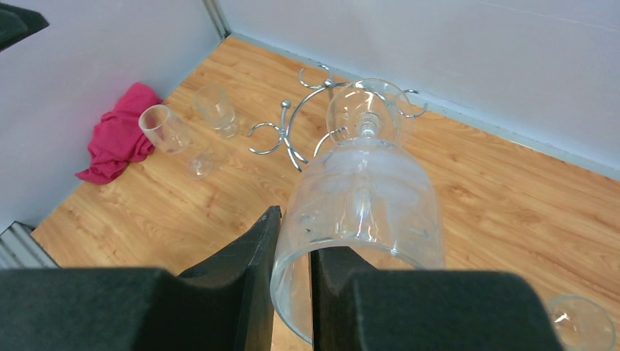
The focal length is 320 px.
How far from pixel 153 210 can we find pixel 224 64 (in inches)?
17.05

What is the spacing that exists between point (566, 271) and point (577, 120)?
0.856 ft

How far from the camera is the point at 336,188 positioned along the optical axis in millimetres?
117

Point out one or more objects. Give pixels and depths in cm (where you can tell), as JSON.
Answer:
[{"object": "small glass", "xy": [581, 322]}, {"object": "pink cloth", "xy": [117, 142], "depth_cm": 73.0}]

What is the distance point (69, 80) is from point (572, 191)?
1.02 m

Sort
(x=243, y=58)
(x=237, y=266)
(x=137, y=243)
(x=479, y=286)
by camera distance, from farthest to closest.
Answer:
(x=243, y=58) > (x=137, y=243) > (x=237, y=266) > (x=479, y=286)

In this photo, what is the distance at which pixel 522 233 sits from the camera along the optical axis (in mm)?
532

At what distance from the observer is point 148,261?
24.40 inches

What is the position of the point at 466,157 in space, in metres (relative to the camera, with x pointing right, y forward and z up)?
(0.312, 0.615, 0.031)

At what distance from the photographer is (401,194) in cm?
11.9

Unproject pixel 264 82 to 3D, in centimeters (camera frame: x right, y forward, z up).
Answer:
(-10.9, 80.2, 23.1)

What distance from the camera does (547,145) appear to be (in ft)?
1.99

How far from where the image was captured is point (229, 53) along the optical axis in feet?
2.89

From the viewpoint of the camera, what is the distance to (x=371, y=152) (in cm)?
13.5

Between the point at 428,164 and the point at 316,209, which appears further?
the point at 428,164

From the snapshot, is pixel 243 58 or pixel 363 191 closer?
pixel 363 191

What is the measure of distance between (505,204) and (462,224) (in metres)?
0.09

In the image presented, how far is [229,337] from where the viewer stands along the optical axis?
0.194 ft
